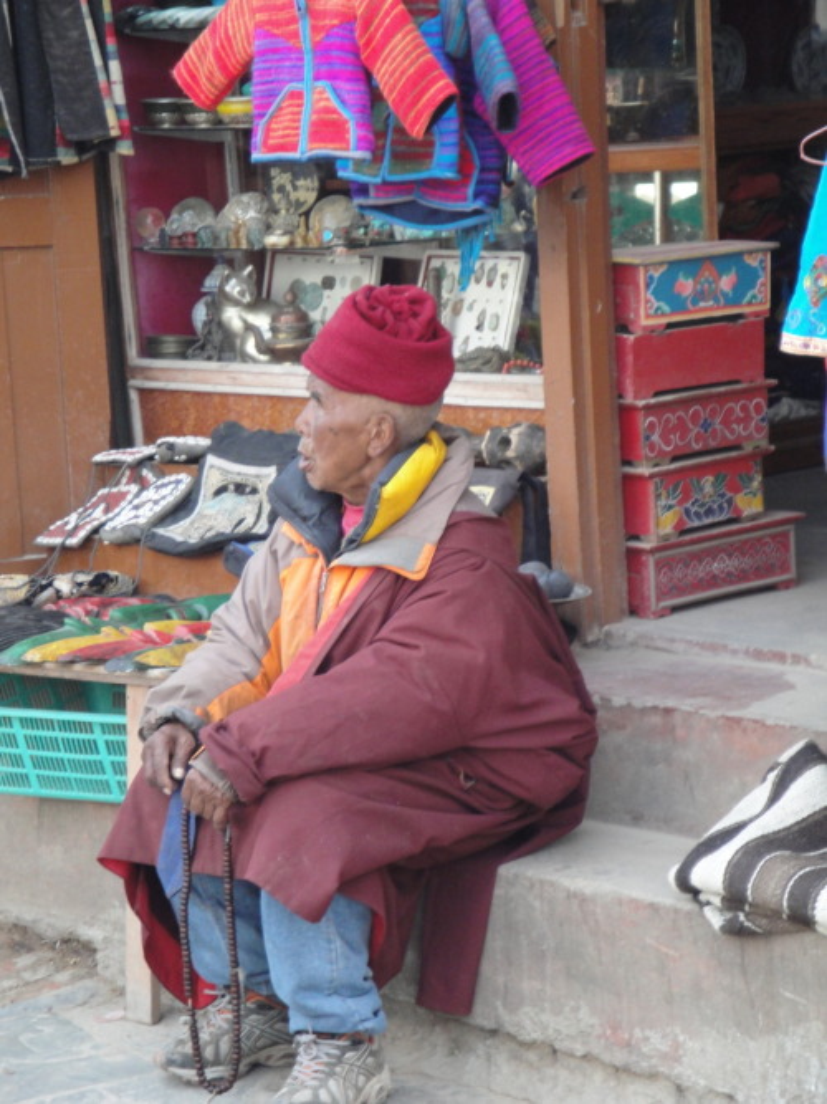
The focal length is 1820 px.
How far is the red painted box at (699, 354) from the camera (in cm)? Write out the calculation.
Edges: (616, 369), (764, 351)
True span ≈ 39.4 cm
Apparent span = sqrt((764 - 616)^2 + (369 - 351)^2) = 149 px
Distance from the camera = focal length * true span / apparent span = 1820 * 39.4 / 149 = 481.3 cm
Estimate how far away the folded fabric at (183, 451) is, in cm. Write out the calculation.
Edges: (155, 446), (209, 446)
True span ≈ 17.5 cm
Apparent span = 209 - 155 = 54 px
Distance from the camera = focal length * true span / apparent span = 1820 * 17.5 / 54 = 589.8 cm
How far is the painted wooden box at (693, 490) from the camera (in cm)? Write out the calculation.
Edges: (623, 508), (763, 486)
True span ≈ 38.0 cm
Apparent span = sqrt((763 - 623)^2 + (508 - 486)^2) = 142 px
Distance from the camera = focal length * true span / apparent span = 1820 * 38.0 / 142 = 487.0 cm
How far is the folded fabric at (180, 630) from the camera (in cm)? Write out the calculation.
Edges: (142, 628), (209, 628)
True span ≈ 17.6 cm
Apparent span = 209 - 142 = 67 px
Distance from the camera = focal length * true span / apparent span = 1820 * 17.6 / 67 = 478.1 cm
